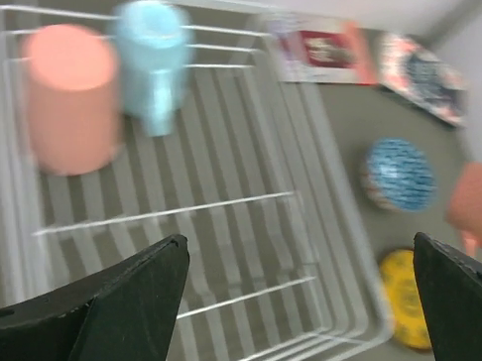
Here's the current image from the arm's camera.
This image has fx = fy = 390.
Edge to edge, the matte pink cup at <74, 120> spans 7 centimetres.
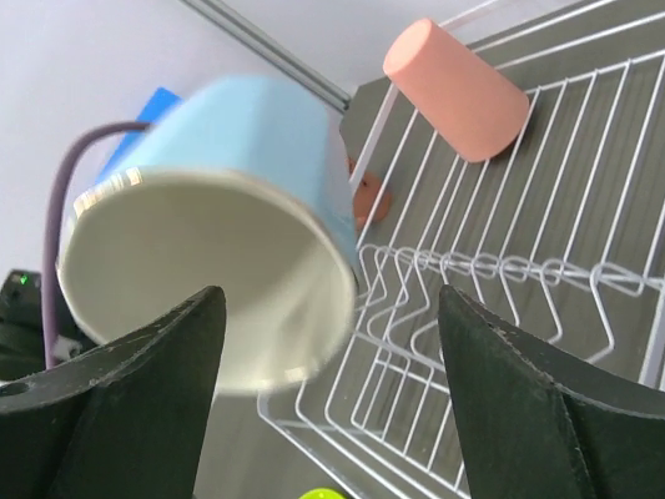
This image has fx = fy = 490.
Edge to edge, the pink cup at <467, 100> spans 7 centimetres.
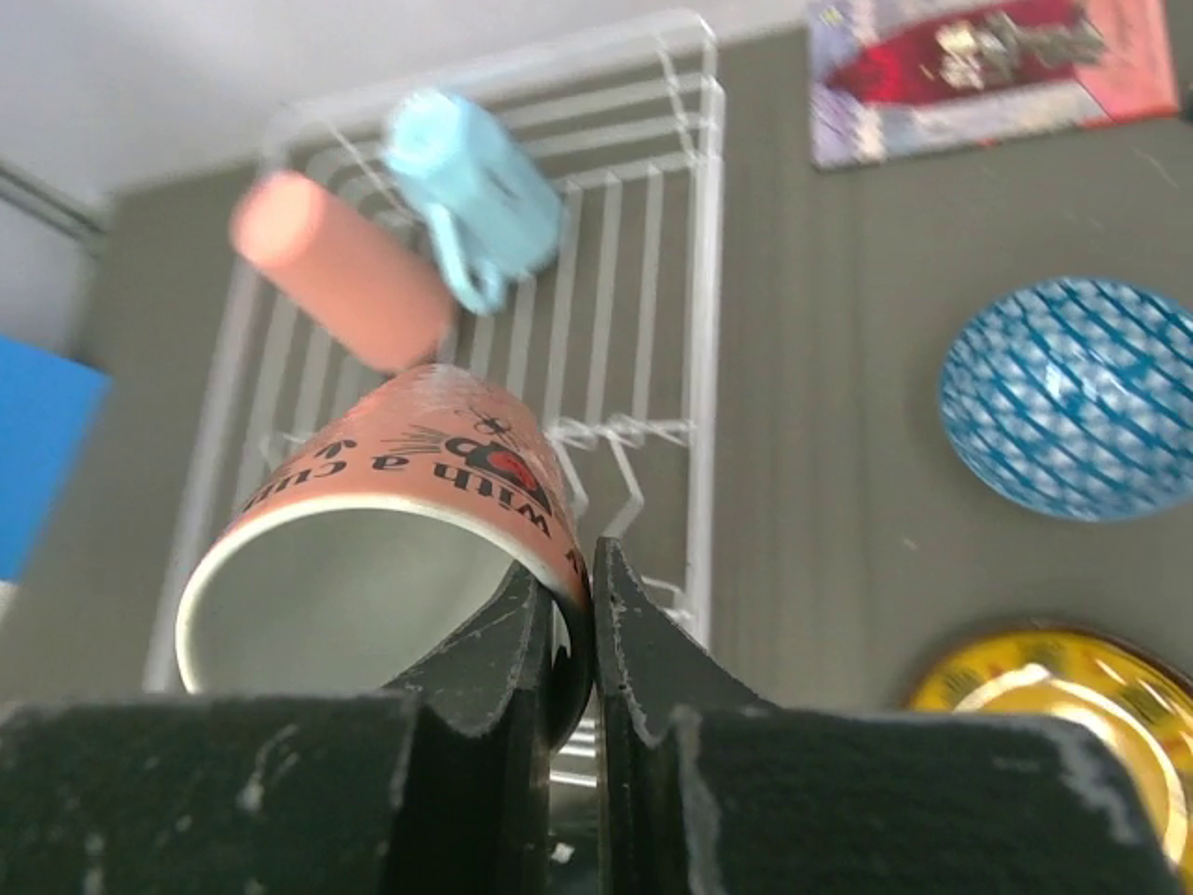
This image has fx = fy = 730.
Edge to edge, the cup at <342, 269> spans 7 centimetres.
